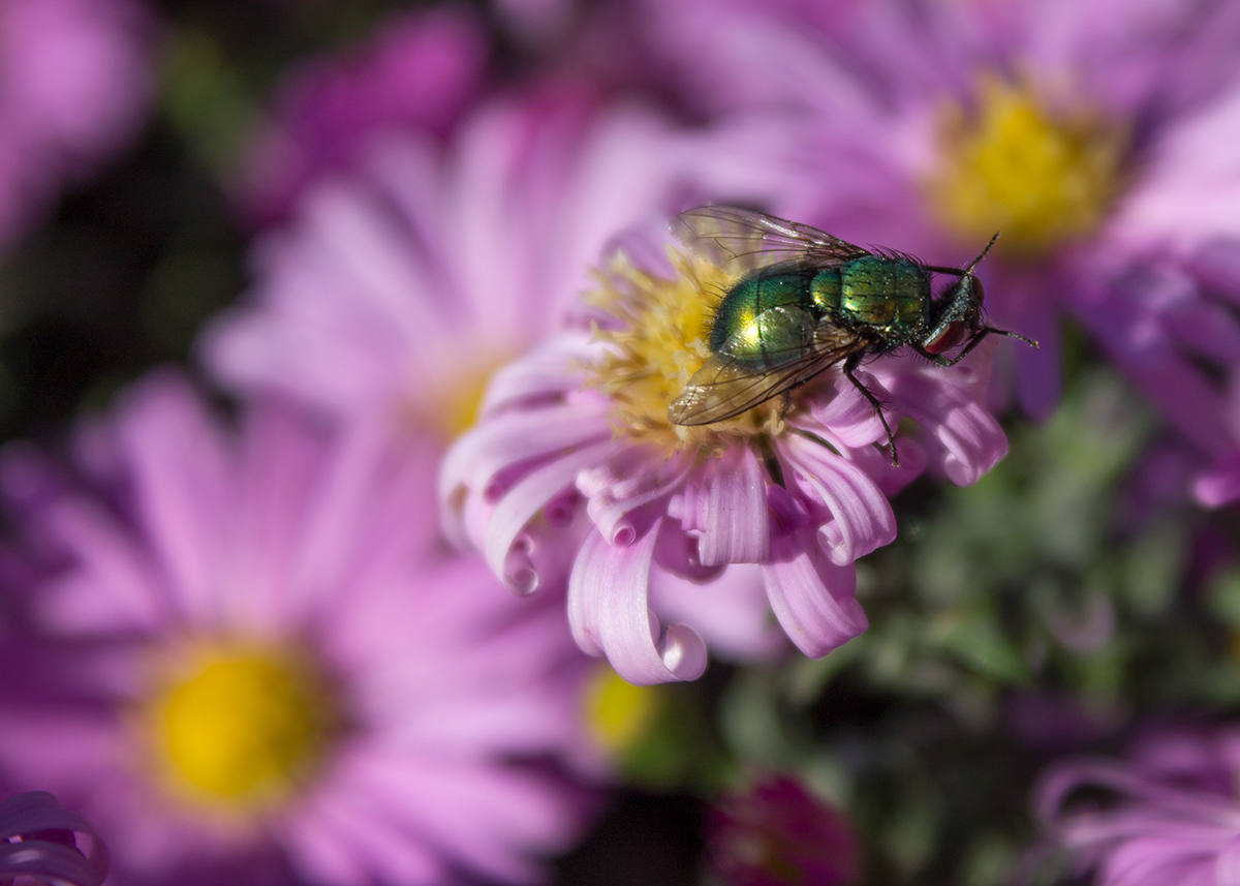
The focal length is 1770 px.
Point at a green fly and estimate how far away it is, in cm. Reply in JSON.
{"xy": [813, 310], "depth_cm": 5.1}
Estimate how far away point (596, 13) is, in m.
0.089
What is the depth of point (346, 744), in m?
0.071
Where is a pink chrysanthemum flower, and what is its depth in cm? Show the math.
Position in the image: (464, 274)
Opposite edges: (206, 334), (732, 175)
Span in pixels = √((732 - 206)² + (334 - 175)²) = 550 px
True span ≈ 2.4 cm
Depth = focal length × true span / span in pixels = 1770 × 2.4 / 550 = 7.7 cm
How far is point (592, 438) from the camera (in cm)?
5.2
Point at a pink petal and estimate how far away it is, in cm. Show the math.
Position in the image: (179, 483)
Opposite edges: (159, 373), (204, 614)
Span in pixels = √((204 - 159)² + (614 - 373)²) = 245 px
True span ≈ 1.0 cm
Depth = focal length × true span / span in pixels = 1770 × 1.0 / 245 = 7.2 cm
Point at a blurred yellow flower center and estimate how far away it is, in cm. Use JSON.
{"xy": [1025, 173], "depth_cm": 6.2}
